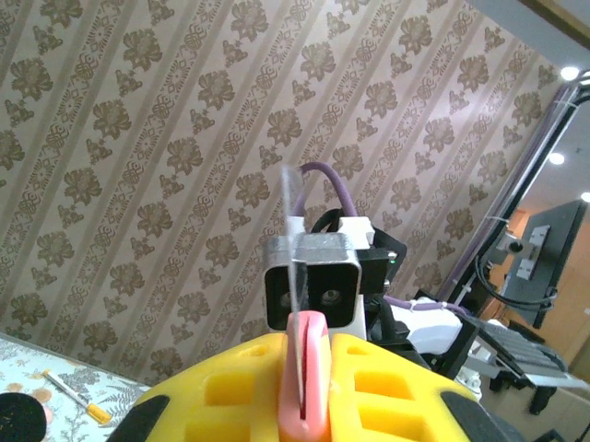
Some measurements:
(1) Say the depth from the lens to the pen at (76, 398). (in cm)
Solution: 58.5 cm.
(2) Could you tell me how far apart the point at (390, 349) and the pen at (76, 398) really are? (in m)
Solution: 0.556 m.
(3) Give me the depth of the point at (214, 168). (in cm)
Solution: 68.2 cm.
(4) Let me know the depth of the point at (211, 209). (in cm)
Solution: 69.7 cm.
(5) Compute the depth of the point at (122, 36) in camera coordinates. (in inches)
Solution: 24.3 in.
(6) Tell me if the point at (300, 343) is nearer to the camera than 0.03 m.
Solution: Nope.
